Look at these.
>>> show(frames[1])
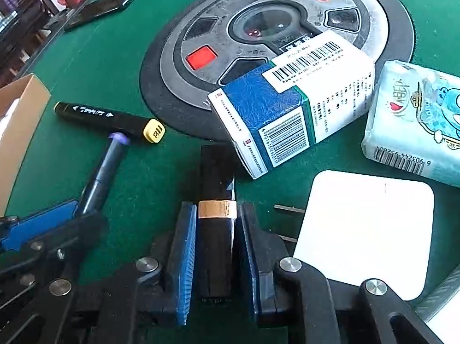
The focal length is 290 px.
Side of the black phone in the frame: left.
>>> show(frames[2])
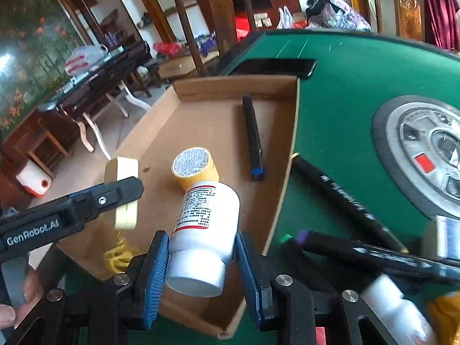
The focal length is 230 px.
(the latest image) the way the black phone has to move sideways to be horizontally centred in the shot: left.
